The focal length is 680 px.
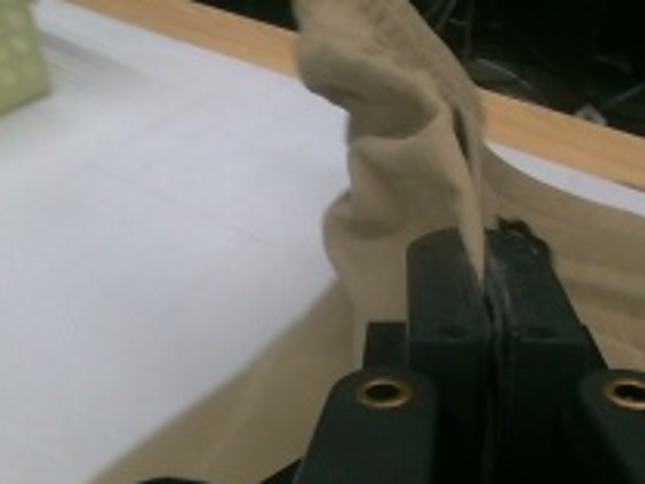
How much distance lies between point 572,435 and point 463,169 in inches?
3.22

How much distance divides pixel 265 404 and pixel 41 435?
81 millimetres

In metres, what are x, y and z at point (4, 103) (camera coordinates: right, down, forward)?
(-0.190, -0.083, 0.441)

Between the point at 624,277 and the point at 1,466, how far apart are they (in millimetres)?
250

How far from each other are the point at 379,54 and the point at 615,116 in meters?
1.66

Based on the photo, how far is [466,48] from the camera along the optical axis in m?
1.92

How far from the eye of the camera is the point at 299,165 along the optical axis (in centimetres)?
39.5

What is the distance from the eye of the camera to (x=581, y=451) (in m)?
0.07

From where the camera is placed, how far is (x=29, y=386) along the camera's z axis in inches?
10.97

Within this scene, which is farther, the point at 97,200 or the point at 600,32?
the point at 600,32

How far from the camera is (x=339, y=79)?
0.15m

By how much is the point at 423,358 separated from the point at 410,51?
0.10 m

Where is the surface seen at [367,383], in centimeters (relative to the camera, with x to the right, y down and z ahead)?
(0.5, 1.6, 7.4)

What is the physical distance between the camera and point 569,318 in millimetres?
81

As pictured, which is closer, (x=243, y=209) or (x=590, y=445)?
(x=590, y=445)

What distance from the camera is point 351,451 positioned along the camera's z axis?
6.3 cm

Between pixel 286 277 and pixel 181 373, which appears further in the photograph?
pixel 286 277

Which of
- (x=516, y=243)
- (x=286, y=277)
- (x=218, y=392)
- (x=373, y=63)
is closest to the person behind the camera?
(x=516, y=243)

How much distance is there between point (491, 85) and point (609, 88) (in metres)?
0.33

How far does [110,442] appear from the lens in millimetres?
257

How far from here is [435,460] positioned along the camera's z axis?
0.210 feet

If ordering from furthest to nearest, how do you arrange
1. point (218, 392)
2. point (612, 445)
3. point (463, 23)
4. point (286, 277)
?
point (463, 23), point (286, 277), point (218, 392), point (612, 445)

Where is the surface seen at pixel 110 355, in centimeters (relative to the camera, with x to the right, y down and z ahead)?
(-8.6, 4.7, 29.0)
